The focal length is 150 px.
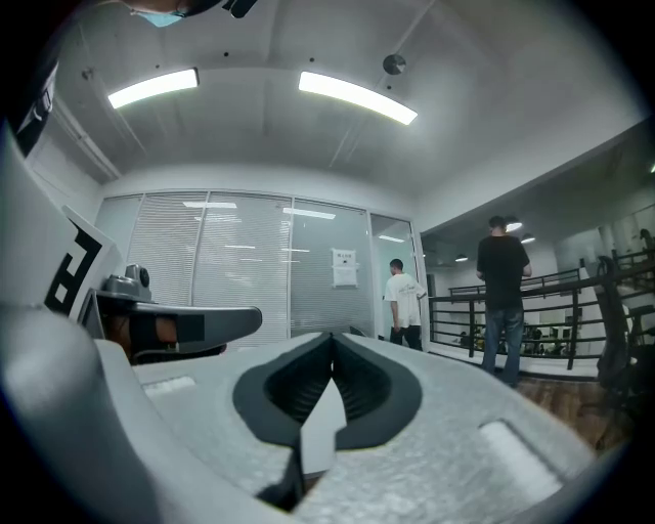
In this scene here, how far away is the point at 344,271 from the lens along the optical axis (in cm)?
207.4

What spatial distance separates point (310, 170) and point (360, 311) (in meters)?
2.271

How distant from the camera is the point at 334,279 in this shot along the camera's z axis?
6.582 feet

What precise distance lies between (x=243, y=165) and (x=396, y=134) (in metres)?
2.716

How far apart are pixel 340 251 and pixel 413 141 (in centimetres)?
265.7

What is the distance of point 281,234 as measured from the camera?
1.915 meters

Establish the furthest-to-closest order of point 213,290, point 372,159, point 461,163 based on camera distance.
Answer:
point 372,159 > point 461,163 > point 213,290

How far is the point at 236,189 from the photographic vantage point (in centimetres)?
182.7

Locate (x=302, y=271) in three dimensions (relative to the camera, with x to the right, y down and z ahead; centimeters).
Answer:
(-33.3, 18.3, 189.8)

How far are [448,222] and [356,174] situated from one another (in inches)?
72.23

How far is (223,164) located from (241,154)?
0.319m

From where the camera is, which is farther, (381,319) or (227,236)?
(381,319)

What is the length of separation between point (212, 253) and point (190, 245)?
323 millimetres

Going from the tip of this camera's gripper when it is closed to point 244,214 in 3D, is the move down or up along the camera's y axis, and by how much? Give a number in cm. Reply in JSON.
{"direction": "up", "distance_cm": 60.1}

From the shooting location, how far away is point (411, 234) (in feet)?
9.059

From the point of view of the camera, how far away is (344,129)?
217.9 centimetres

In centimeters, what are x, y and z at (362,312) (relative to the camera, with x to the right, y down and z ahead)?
(46.1, 76.8, 204.3)

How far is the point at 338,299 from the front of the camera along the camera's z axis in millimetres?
1971

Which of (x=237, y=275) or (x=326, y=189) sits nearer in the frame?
(x=237, y=275)

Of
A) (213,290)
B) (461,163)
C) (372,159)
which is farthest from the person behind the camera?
(372,159)

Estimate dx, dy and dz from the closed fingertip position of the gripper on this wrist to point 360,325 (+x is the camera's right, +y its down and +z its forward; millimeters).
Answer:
(436, 891, 1890)

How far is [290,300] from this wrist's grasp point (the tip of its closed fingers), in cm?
179.2

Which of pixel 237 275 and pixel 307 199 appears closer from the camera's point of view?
pixel 237 275

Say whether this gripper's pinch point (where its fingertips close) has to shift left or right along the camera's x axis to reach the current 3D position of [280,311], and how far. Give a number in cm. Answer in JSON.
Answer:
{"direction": "left", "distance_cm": 56.1}

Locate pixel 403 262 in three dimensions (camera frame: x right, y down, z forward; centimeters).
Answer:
(138.1, 10.3, 271.9)

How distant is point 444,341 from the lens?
2.283m

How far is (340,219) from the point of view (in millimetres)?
2230
